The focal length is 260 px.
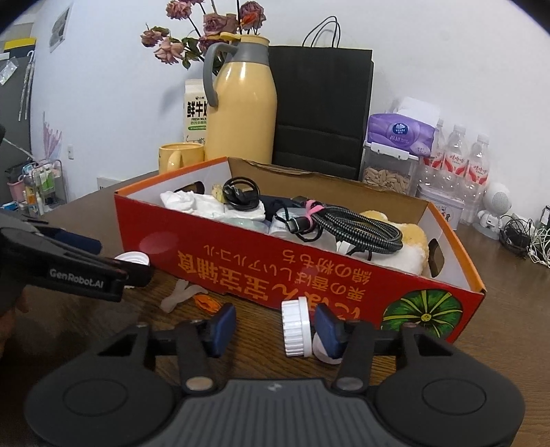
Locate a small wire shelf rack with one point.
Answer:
[45, 186]

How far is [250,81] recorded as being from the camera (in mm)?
390

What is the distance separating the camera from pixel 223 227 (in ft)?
0.574

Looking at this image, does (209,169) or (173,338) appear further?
(209,169)

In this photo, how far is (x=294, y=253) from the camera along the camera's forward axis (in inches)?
6.48

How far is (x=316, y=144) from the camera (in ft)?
1.684

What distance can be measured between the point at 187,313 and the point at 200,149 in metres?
0.378

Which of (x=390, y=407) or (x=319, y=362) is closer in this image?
(x=390, y=407)

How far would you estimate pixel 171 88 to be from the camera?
708 millimetres

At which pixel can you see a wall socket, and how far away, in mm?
(103, 181), 1057 mm

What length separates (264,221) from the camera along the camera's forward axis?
0.247 m

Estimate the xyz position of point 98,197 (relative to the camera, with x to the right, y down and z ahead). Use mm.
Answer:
(-341, -98, 400)

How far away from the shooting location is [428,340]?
0.245 ft

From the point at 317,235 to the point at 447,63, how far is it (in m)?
0.596

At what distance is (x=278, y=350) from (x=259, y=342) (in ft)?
0.049

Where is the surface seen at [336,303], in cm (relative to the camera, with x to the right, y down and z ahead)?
(4.2, 3.8, 17.2)

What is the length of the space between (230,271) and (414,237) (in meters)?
0.180

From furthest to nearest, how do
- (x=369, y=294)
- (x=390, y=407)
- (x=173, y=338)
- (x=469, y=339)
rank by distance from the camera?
(x=469, y=339)
(x=369, y=294)
(x=173, y=338)
(x=390, y=407)

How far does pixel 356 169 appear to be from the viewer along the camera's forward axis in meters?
0.499
